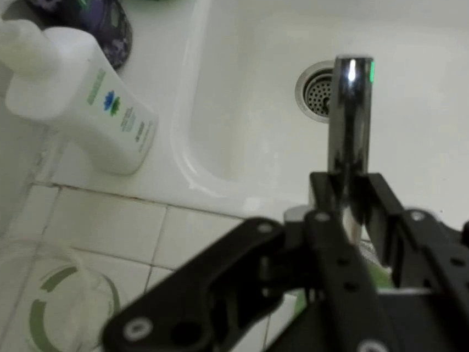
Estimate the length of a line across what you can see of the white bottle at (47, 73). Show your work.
Real size ≈ 7.5 cm
Edge pixels: (13, 113), (85, 32)
Size in the image = √((85 − 13)² + (113 − 32)²) = 108 px
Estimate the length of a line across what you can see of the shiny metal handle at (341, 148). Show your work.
Real size ≈ 1.6 cm
Edge pixels: (327, 147), (367, 150)
Size in the image = √((367 − 327)² + (150 − 147)²) = 40 px
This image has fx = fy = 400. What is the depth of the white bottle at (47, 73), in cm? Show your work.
Depth = focal length × real size / size in the image = 400 × 7.5 / 108 = 27.8 cm
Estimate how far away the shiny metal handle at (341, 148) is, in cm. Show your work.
Depth = focal length × real size / size in the image = 400 × 1.6 / 40 = 16.0 cm
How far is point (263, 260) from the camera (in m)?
0.114
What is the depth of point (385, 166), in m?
0.589
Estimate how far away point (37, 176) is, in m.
0.397
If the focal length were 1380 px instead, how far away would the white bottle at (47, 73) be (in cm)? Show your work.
Depth = focal length × real size / size in the image = 1380 × 7.5 / 108 = 95.8 cm
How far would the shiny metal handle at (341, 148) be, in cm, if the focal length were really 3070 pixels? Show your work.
Depth = focal length × real size / size in the image = 3070 × 1.6 / 40 = 122.8 cm
